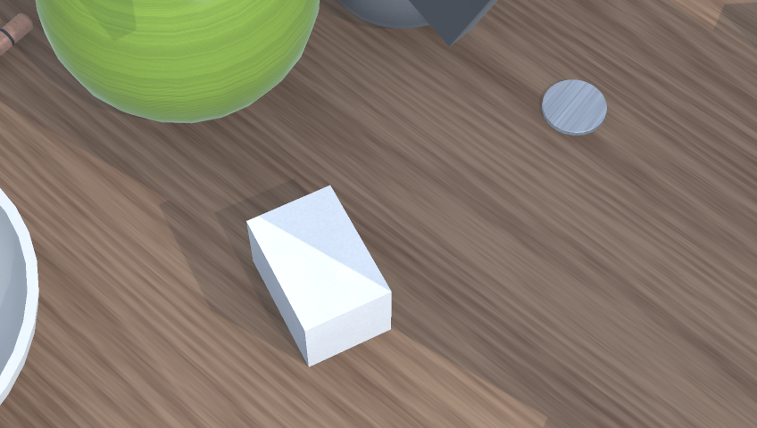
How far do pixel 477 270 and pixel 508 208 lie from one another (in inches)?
0.93

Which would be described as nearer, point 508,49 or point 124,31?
point 124,31

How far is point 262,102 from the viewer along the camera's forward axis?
437mm

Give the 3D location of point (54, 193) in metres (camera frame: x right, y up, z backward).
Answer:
(-0.099, 0.006, -0.420)

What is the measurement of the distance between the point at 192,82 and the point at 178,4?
2.4cm

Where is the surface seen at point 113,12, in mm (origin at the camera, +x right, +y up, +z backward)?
(-72, 54, -375)

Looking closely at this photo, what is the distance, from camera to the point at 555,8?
456 mm

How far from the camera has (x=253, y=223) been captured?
38.8 centimetres

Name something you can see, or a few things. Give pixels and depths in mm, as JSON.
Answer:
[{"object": "coin", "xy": [574, 107], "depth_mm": 434}]

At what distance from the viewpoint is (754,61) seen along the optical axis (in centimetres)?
44.5

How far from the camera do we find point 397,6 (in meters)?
0.419

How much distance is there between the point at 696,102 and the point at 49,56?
0.680ft

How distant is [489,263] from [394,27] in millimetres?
83

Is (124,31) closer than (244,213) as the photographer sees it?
Yes

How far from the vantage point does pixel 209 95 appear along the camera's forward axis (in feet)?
1.289

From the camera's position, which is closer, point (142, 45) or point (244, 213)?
point (142, 45)

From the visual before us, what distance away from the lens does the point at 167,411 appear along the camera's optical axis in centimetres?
38.5

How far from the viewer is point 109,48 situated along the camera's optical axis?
38.0 centimetres
